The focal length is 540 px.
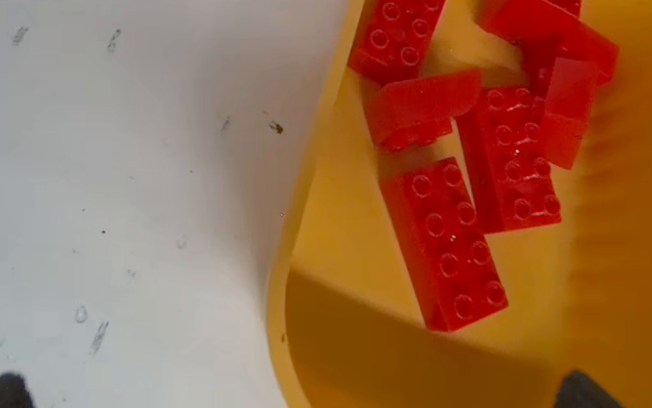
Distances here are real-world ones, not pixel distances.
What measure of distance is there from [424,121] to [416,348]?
0.092 meters

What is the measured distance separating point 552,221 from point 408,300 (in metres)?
0.075

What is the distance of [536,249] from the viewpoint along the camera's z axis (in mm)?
281

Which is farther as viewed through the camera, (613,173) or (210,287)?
(613,173)

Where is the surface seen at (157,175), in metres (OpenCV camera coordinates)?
(-0.074, -0.013, 0.233)

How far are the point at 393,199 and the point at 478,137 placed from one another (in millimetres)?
51

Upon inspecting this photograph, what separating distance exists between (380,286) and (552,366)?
0.086 metres

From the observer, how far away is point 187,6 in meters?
0.247

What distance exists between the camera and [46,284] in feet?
0.710

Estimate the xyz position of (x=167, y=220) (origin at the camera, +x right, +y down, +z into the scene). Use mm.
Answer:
(-68, 5, 233)

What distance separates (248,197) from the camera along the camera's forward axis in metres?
0.244

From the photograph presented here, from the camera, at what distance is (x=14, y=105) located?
21.9 centimetres

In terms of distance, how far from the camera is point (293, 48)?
26.0 centimetres

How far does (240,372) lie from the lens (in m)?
0.235

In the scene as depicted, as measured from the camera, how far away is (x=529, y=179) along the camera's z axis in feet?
0.860

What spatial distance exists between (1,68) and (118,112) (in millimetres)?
53

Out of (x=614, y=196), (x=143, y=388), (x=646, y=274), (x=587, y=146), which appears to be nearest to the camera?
(x=143, y=388)

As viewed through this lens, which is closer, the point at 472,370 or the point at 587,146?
the point at 472,370

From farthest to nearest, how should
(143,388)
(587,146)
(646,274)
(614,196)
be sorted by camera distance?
(587,146) > (614,196) > (646,274) > (143,388)

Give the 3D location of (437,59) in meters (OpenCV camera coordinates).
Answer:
(0.058, -0.071, 0.280)

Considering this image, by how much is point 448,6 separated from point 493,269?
130 mm

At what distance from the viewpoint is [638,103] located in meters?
0.270

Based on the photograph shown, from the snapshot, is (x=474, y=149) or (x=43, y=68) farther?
(x=474, y=149)
